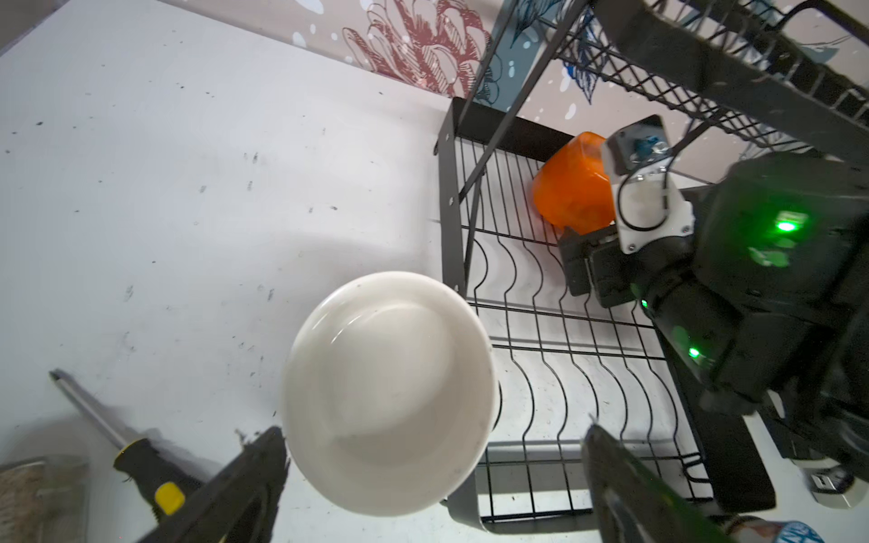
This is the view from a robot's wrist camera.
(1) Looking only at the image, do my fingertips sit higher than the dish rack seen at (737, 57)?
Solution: No.
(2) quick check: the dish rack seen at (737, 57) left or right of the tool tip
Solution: Easy: right.
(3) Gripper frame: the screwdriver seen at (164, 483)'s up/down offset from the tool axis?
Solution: Nudge it 10.3 cm down.
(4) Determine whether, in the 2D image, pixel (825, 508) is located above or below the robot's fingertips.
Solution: Pixel (825, 508) appears below the robot's fingertips in the 2D image.
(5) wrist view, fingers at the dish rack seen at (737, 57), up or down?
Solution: Up, as the camera sees it.
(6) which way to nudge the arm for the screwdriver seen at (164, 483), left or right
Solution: Left, as far as I can tell.
